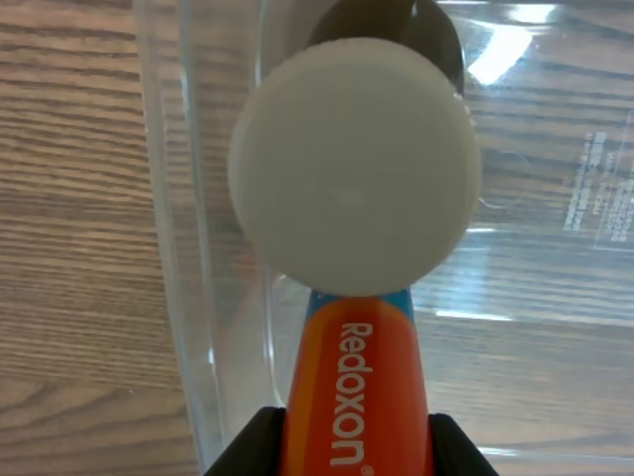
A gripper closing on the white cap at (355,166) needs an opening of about 2.9 centimetres.
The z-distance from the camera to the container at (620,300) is 18.3 centimetres.
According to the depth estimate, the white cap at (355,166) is 5.4 centimetres from the camera.
